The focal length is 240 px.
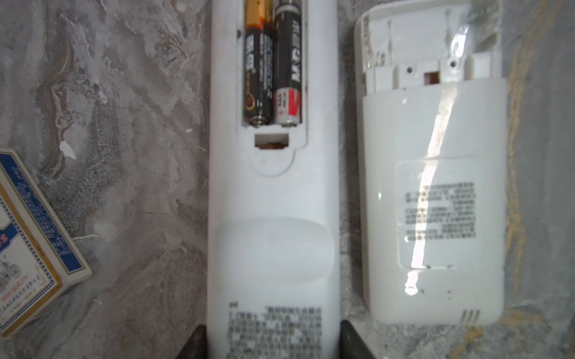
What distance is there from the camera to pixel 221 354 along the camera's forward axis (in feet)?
0.246

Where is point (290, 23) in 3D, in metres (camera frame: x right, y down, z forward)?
(0.000, -0.052, 0.092)

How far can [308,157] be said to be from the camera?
8.6 cm

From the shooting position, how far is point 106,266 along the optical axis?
0.441ft

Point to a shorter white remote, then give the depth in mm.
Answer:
(434, 200), 100 mm

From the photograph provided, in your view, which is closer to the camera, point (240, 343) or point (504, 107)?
point (240, 343)

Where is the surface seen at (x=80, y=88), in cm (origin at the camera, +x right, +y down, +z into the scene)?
(-12.0, -4.9, 13.5)

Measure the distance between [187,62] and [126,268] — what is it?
0.115 meters

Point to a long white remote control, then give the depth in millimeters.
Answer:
[272, 238], 80 millimeters

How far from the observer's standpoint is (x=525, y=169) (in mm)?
113

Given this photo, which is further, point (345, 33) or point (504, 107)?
point (345, 33)

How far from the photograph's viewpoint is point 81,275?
0.420ft

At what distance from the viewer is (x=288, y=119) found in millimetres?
87

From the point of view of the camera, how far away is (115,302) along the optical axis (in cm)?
13.4

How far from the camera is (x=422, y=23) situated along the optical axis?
0.109 metres

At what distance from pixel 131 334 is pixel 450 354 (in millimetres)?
174

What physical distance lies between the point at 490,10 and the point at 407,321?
0.122 metres

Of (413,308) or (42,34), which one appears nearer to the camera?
(413,308)

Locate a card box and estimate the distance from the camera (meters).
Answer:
(5, 238), 0.121 meters

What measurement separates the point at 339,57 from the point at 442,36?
0.041 metres
